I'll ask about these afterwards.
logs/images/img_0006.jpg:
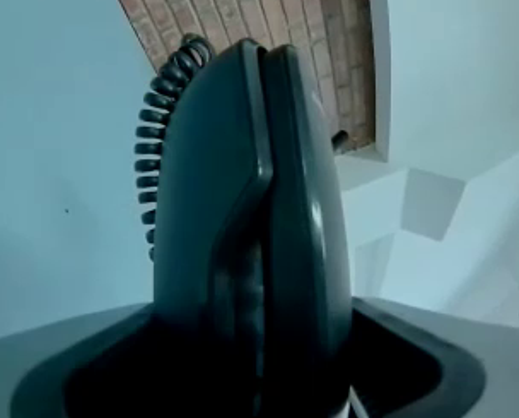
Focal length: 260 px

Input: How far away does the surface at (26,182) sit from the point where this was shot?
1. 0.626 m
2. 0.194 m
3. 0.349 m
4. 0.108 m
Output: 2
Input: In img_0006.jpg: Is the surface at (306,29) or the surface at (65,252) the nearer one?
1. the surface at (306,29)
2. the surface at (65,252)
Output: 2
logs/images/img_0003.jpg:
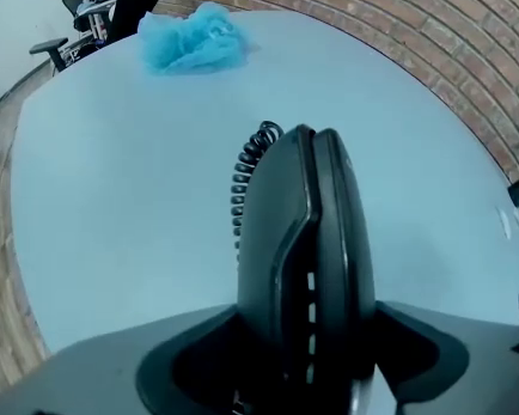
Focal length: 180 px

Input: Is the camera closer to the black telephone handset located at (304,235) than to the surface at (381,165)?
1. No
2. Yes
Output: 2
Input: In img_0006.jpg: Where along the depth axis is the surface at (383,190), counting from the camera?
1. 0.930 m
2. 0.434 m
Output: 1
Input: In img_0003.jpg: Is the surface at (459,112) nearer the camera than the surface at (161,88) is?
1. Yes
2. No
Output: 2
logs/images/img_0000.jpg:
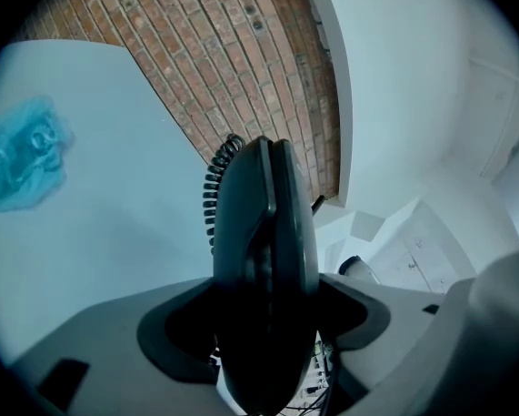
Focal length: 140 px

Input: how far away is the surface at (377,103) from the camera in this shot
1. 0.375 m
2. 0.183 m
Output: 1
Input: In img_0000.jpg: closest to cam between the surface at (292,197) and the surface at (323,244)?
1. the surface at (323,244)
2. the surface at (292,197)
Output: 2
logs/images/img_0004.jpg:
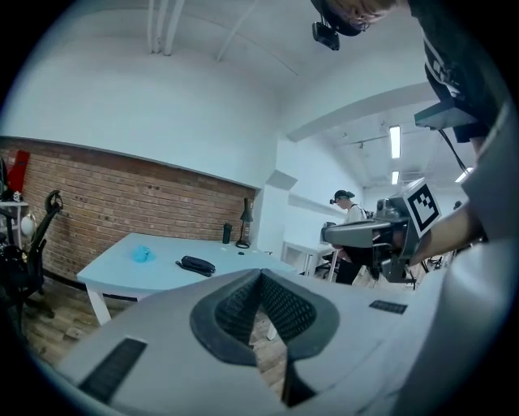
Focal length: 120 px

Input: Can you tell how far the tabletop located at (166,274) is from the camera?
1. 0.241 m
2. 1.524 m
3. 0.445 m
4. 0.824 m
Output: 3
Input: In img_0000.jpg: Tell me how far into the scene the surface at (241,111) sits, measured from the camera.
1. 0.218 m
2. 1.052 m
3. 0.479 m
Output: 3
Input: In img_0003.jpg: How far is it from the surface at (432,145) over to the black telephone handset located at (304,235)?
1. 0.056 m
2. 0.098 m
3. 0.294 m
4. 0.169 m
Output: 3
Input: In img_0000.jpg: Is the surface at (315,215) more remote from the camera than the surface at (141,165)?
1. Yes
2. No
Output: 1
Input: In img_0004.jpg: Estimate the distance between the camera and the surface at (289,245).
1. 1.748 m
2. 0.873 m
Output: 1
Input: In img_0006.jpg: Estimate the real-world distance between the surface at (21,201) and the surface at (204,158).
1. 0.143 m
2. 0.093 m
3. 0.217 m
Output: 3
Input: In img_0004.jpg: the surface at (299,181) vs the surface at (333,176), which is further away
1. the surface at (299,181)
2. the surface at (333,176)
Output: 2
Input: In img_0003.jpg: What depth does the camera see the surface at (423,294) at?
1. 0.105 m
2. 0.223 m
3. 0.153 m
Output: 1
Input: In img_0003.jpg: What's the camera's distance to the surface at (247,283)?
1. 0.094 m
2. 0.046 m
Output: 1
